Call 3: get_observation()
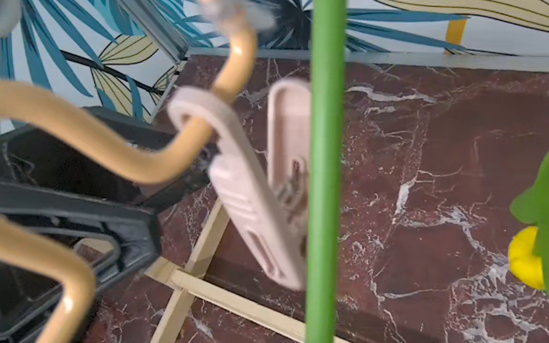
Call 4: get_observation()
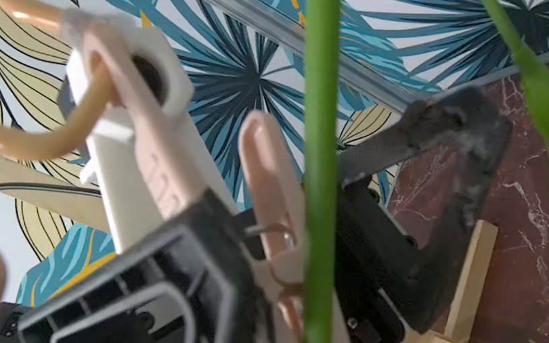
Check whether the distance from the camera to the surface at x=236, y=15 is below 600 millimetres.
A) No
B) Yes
A) No
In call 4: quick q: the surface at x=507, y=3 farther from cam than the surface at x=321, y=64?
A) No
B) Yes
B) Yes
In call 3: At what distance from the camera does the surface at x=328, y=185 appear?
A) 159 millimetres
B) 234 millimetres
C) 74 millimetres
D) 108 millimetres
C) 74 millimetres
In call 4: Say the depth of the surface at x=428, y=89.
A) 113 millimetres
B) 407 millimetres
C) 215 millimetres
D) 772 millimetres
D) 772 millimetres
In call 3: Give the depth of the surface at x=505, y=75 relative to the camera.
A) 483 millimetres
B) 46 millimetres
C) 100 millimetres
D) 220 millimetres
A) 483 millimetres
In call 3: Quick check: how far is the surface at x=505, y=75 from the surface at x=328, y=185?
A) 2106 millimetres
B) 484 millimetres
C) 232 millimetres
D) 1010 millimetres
B) 484 millimetres
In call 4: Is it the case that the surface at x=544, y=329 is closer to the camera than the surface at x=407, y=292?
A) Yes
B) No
B) No
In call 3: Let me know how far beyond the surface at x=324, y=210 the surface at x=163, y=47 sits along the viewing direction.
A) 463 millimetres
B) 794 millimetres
B) 794 millimetres
